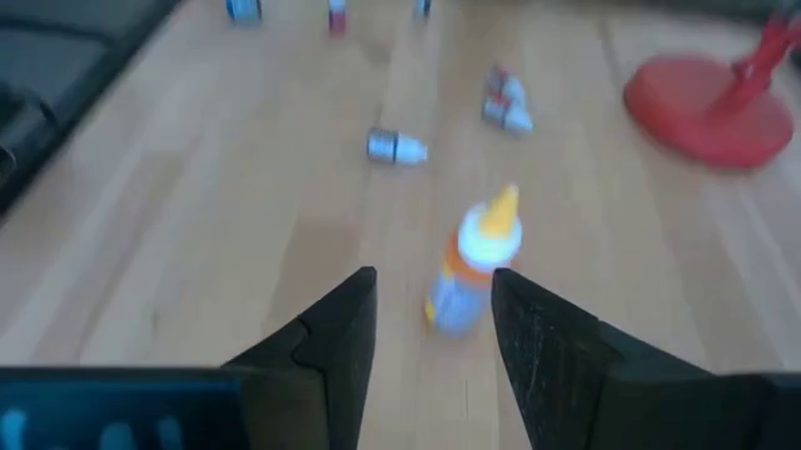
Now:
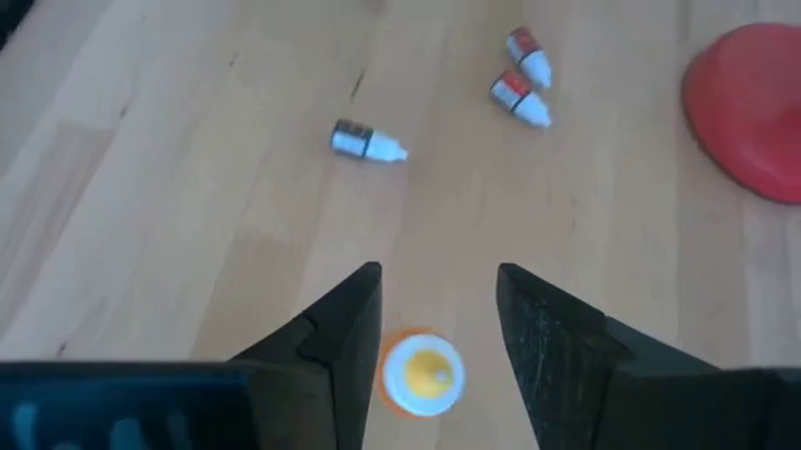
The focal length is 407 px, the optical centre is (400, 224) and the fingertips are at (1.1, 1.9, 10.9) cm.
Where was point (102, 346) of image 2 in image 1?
[187, 315]
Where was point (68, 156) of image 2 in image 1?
[152, 175]
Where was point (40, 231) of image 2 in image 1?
[132, 230]
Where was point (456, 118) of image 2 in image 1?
[459, 128]
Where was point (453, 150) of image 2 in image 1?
[462, 150]
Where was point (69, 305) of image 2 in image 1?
[158, 283]
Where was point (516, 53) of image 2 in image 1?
[494, 81]
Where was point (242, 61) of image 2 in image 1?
[285, 101]
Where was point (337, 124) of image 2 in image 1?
[369, 131]
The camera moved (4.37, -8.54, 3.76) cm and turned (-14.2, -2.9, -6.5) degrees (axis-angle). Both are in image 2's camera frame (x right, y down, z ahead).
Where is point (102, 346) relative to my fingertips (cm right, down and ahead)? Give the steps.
Match in image 1: (187, 315)
Lens distortion: small
Corrected for the turn = (187, 315) rotated by (14.2, 2.9, 6.5) degrees = (213, 189)
Shift in y = 189 - 346 = -157 px
Pixels from centre = 189 - 224 = -35 px
Depth = (focal length * move down - pixels from centre * move ahead) / shift = (407 * (-8.54) - (-35) * 3.76) / (-157) = (-3475.78 - (-131.6)) / (-157) = -3344.18 / (-157) = 21.3 cm
Right of the camera: about -15.8 cm
Down from the camera: about 6.5 cm
From the fingertips = (right, down, depth) - fingertips = (-15.8, 6.5, 21.3) - (1.1, 1.9, 10.9) = (-16.9, 4.6, 10.4) cm
Is that point where the fingertips would close? no
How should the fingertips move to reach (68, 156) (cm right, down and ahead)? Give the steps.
Match in image 1: (152, 175)
Lens distortion: small
Corrected for the turn = (152, 175) rotated by (14.2, 2.9, 6.5) degrees = (176, 42)
Shift in y = 42 - 156 = -114 px
Pixels from centre = 42 - 224 = -182 px
Depth = (focal length * move down - pixels from centre * move ahead) / shift = (407 * (-8.54) - (-182) * 3.76) / (-114) = (-3475.78 - (-684.32)) / (-114) = -2791.46 / (-114) = 24.5 cm
Right of the camera: about -20.3 cm
Down from the camera: about -4.2 cm
From the fingertips = (right, down, depth) - fingertips = (-20.3, -4.2, 24.5) - (1.1, 1.9, 10.9) = (-21.4, -6.1, 13.6) cm
Is that point where the fingertips would close? no
